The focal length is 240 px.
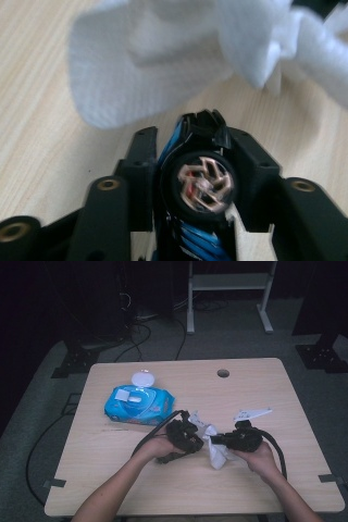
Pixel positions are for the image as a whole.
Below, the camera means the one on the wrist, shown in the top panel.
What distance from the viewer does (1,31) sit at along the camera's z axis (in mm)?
163

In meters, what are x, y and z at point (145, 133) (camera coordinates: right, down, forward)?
(-0.012, 0.001, 0.099)

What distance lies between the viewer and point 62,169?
0.456 ft

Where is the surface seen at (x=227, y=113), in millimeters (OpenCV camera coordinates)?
(34, -11, 149)

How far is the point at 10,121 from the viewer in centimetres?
14.6

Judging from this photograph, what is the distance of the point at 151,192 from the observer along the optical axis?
7.5cm

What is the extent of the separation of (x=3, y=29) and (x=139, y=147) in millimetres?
153

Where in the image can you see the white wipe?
[157, 65]

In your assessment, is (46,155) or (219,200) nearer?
(219,200)

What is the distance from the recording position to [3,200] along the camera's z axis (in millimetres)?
134

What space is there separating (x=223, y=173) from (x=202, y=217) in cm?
1.5

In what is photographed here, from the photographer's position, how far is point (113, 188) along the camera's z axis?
0.067 metres

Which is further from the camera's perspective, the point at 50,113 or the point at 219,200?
the point at 50,113

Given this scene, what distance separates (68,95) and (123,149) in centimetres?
5.1

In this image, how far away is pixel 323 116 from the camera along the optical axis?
5.90 inches

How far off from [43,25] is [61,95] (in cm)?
5.7

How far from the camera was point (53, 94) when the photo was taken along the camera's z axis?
151mm
